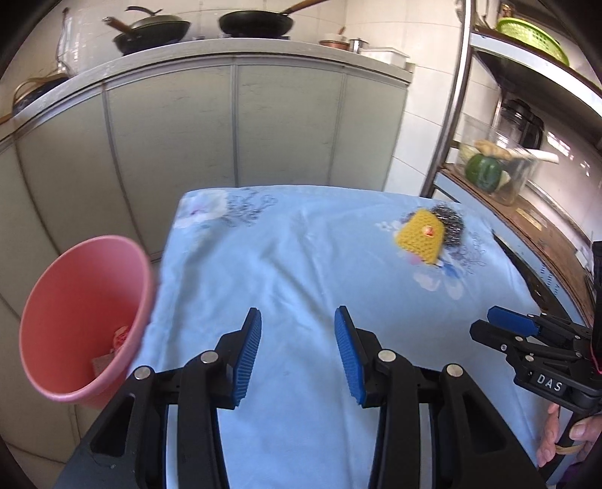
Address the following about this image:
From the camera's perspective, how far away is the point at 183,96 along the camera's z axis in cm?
48.7

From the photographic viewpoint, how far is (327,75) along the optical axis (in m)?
0.624

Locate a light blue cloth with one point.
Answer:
(301,263)

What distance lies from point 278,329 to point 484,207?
492mm

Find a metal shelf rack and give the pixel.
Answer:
(548, 233)

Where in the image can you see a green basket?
[531, 34]

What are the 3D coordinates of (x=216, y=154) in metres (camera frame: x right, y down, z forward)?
(-0.268, -0.324, 0.666)

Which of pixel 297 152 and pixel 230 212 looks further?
pixel 297 152

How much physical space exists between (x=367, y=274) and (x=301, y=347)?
0.113m

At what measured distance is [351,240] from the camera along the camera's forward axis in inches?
11.14

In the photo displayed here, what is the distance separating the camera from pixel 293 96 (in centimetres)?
63.9

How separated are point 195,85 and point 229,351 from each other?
2.324 ft

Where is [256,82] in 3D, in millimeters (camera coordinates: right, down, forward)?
(-131, -526, 557)

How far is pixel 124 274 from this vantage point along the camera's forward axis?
263mm

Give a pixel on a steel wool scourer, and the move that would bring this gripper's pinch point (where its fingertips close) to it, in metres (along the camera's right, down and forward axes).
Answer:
[449, 222], offset (0.222, -0.083, 0.158)

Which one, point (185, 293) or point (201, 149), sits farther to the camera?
point (201, 149)

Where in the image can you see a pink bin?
(81,320)

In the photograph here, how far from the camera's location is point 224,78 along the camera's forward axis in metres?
0.506

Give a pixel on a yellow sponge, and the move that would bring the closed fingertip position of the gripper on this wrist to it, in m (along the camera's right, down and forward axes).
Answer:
[421, 236], offset (0.158, -0.059, 0.140)

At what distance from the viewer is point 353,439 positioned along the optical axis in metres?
0.124

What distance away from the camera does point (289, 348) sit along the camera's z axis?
17.8 centimetres

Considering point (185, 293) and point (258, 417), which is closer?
point (258, 417)

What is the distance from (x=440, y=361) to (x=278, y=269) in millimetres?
188
